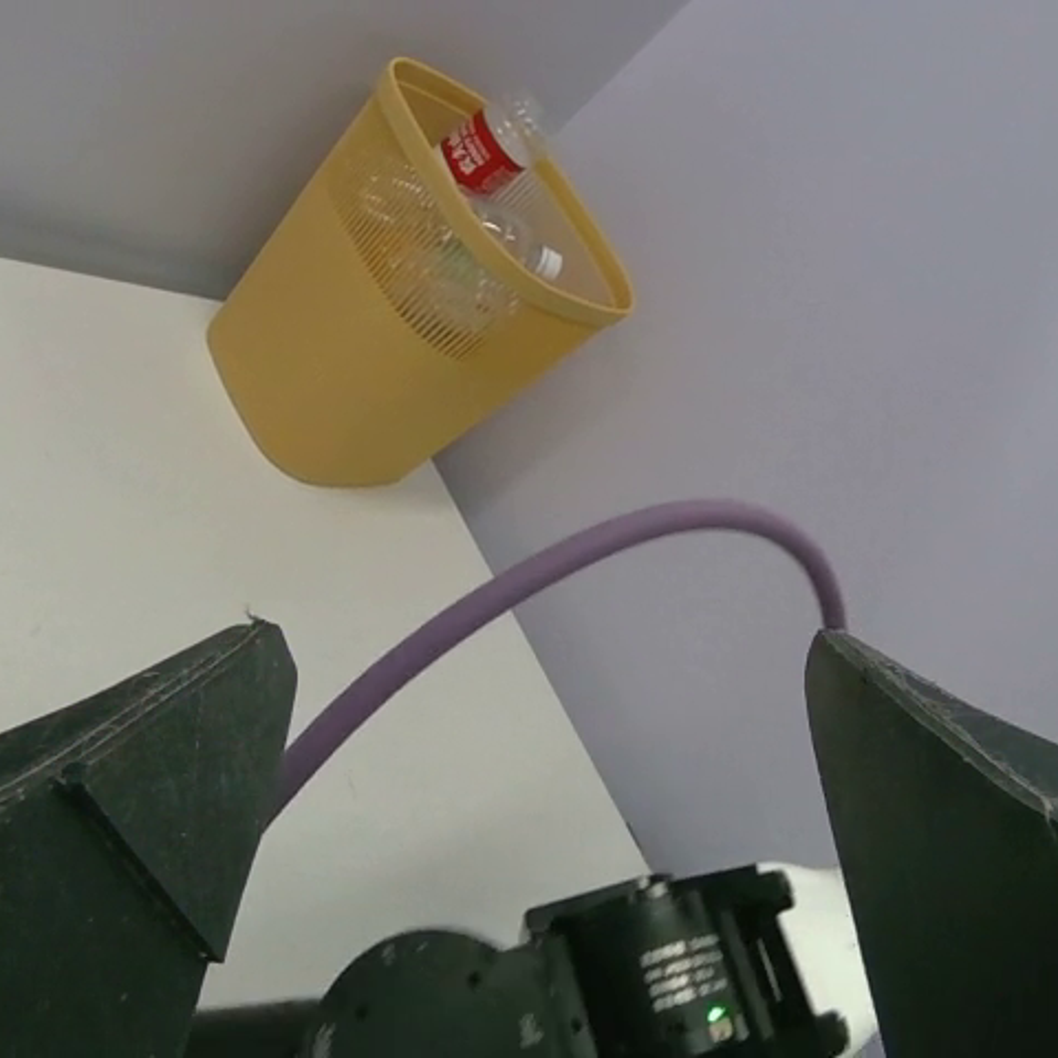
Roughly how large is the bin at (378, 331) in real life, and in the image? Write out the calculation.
Real size ≈ 37.4 cm
Opposite edges: (226, 391), (552, 157)
Size in pixels = √((552 − 226)² + (391 − 157)²) = 401 px
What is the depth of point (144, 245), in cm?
86.1
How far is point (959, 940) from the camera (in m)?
0.09
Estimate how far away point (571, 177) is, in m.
0.97
